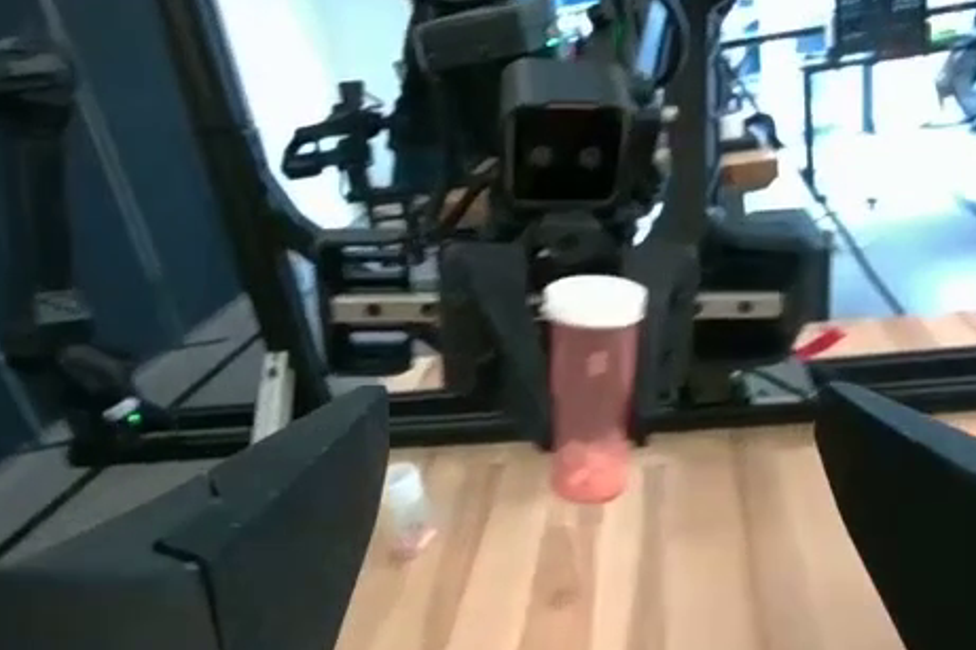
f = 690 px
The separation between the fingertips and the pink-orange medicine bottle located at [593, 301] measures 7.6 cm.
